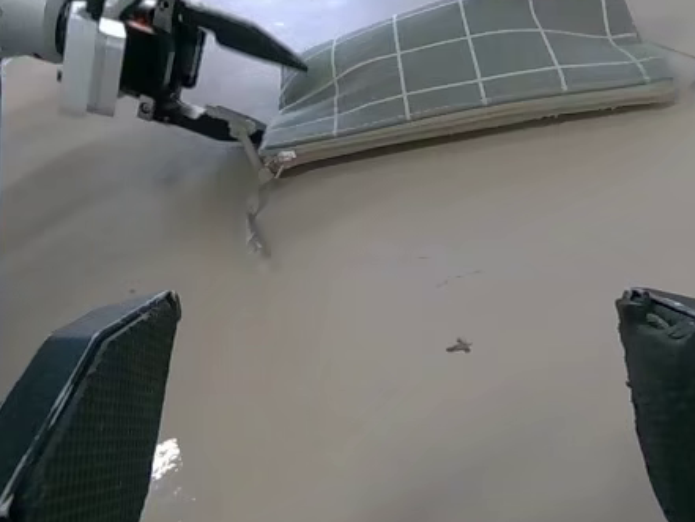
How much more distant from the viewpoint is the surface at x=397, y=510 than the surface at x=678, y=409 (m)?
0.090 meters
Please compute the straight-line distance between the surface at x=211, y=196 and the surface at x=126, y=190. Report lengths in m.
0.065 meters
Of the surface at x=327, y=450 and the surface at x=287, y=149, which sits deeper in the scene?
the surface at x=287, y=149
What is the depth value of the surface at x=211, y=196 (m)?
0.331 meters
Give me the range from the camera to the surface at x=89, y=374. Report lengths in m.
0.068 meters
Taking depth into account, what's the distance between the surface at x=327, y=450 and the surface at x=89, y=374 (m)?
0.137 meters
